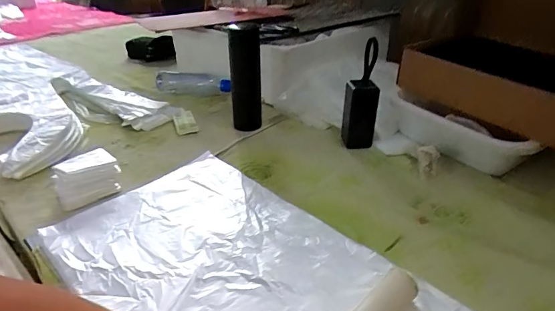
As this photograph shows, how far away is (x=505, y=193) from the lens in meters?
0.644

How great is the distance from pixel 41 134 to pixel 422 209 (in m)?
0.724

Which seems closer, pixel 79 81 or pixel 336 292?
pixel 336 292

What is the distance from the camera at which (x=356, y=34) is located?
0.924m

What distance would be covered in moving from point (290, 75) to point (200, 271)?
52.8 centimetres

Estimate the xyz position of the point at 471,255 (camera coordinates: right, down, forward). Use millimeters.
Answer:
(264, 137, 518)

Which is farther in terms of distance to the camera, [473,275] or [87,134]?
[87,134]

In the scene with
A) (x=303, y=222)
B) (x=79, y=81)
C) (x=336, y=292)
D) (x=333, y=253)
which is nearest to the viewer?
(x=336, y=292)

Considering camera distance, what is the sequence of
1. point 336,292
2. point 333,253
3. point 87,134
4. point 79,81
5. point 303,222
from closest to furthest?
point 336,292 → point 333,253 → point 303,222 → point 87,134 → point 79,81

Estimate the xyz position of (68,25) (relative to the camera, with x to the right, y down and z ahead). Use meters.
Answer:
(-0.993, -0.618, 1.806)

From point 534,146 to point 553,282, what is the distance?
0.824ft

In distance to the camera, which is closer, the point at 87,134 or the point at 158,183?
the point at 158,183

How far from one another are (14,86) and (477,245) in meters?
1.149

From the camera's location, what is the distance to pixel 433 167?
0.686 m

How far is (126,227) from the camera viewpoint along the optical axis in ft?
1.821

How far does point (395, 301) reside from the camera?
0.415 meters

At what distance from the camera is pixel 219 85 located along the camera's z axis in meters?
1.015

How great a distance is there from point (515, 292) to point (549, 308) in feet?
0.119

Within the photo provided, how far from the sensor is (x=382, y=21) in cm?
104.5

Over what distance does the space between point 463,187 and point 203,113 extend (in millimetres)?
637

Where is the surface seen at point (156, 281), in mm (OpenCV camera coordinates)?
(-150, 157, 472)

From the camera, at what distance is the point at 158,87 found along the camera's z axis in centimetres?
109.0

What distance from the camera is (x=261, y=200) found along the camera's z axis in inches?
24.12
